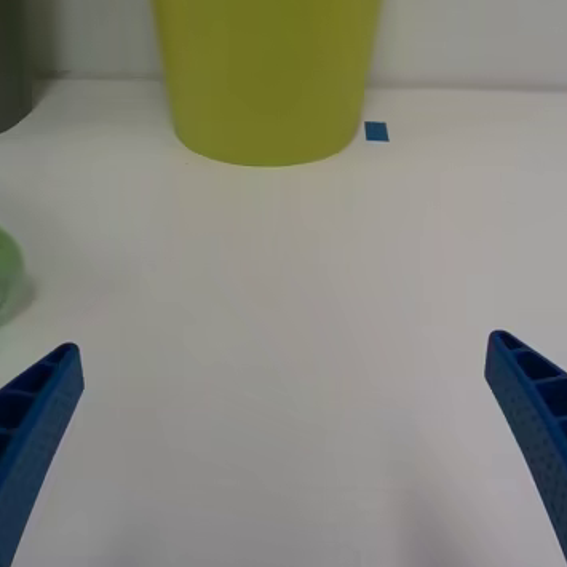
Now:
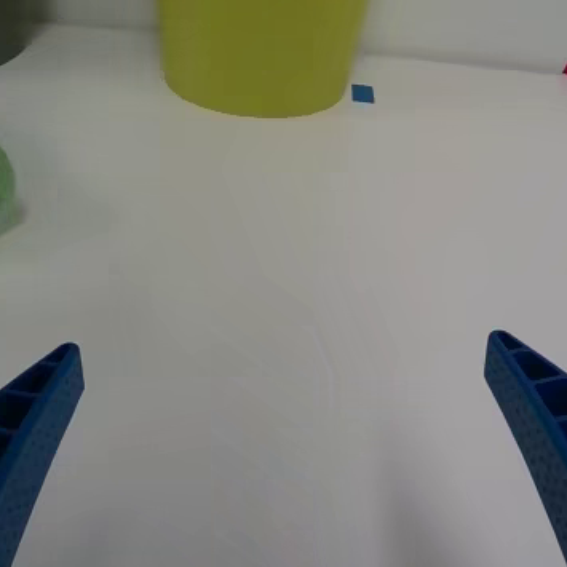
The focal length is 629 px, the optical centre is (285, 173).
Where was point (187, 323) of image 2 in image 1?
[207, 408]
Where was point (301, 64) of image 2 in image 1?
[310, 111]
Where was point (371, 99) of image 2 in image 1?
[385, 137]
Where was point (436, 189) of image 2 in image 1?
[459, 234]
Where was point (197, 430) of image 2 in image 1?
[222, 534]
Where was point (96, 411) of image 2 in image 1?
[115, 518]
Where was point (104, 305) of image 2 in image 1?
[120, 393]
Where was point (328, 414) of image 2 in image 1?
[360, 506]
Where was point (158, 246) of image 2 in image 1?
[174, 321]
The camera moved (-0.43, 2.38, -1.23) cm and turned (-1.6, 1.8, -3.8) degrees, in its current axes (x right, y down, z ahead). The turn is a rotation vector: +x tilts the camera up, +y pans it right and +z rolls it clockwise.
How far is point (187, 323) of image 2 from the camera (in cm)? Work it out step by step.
Same point in image 1: (207, 408)
Lens distortion: small
Corrected for the turn = (207, 408) rotated by (1.6, -1.8, 3.8) degrees = (173, 383)
Disparity in y = 383 - 323 = 60 px
Pixels from centre = 383 - 173 = 210 px
Depth = (focal length * move down - pixels from centre * move ahead) / disparity = (629 * 2.38 - 210 * (-1.23)) / 60 = (1497.02 - (-258.3)) / 60 = 1755.32 / 60 = 29.3 cm
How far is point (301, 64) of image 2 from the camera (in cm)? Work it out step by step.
Same point in image 1: (310, 111)
Lens distortion: small
Corrected for the turn = (310, 111) rotated by (1.6, -1.8, 3.8) degrees = (295, 94)
Disparity in y = 94 - 64 = 30 px
Pixels from centre = 94 - 173 = -79 px
Depth = (focal length * move down - pixels from centre * move ahead) / disparity = (629 * 2.38 - (-79) * (-1.23)) / 30 = (1497.02 - 97.17) / 30 = 1399.85 / 30 = 46.7 cm
